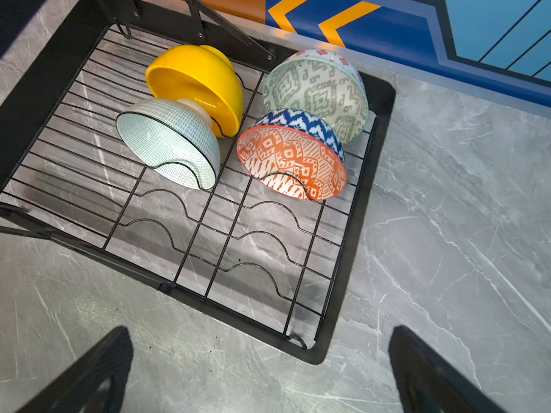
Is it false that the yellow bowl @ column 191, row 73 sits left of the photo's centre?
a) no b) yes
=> a) no
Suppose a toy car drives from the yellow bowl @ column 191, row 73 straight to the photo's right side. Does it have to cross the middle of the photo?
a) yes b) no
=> a) yes
